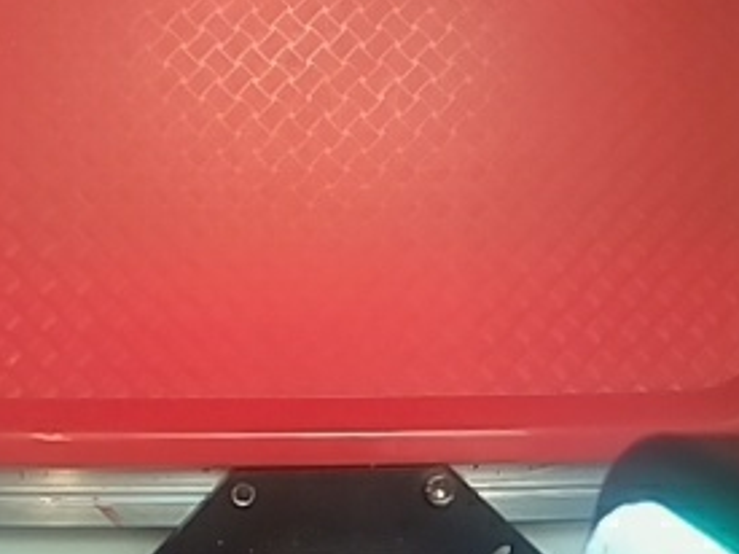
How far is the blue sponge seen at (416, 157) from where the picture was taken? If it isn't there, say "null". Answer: null
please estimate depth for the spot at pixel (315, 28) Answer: 11.4in
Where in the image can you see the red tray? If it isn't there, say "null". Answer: (219, 133)
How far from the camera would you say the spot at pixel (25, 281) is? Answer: 10.9in
